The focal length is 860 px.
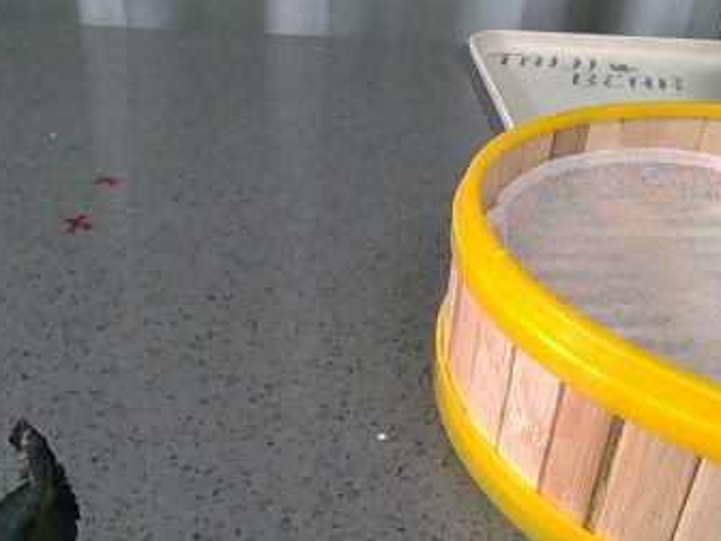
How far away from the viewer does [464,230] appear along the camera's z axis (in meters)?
0.242

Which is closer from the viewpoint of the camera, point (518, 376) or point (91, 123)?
point (518, 376)

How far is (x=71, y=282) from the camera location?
333 millimetres

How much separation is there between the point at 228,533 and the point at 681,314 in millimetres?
160

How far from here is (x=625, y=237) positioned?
1.066 ft

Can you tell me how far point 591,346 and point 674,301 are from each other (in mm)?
106

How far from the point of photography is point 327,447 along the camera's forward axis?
256 millimetres

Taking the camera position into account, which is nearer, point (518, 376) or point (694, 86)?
point (518, 376)

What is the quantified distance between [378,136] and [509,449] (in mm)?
292

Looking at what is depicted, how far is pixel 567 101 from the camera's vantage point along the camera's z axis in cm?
56.8

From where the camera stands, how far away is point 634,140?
1.128ft

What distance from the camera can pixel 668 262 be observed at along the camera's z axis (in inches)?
12.17

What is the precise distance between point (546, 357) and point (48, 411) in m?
0.156

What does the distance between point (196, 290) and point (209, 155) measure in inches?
5.49

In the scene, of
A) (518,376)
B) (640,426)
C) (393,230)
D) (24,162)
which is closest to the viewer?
(640,426)

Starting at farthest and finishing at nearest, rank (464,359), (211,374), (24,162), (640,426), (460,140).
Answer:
(460,140), (24,162), (211,374), (464,359), (640,426)

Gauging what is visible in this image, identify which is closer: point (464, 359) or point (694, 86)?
point (464, 359)

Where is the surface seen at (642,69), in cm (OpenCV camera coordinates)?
(20.7, -14.7, 63.9)

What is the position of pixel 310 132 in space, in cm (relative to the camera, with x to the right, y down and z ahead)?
(-2.9, -7.8, 49.3)

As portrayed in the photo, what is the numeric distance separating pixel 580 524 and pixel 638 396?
45 mm

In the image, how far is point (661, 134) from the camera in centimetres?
34.6

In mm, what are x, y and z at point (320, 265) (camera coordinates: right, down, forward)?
(-16, -2, 355)

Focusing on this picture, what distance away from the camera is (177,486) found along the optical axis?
238 millimetres
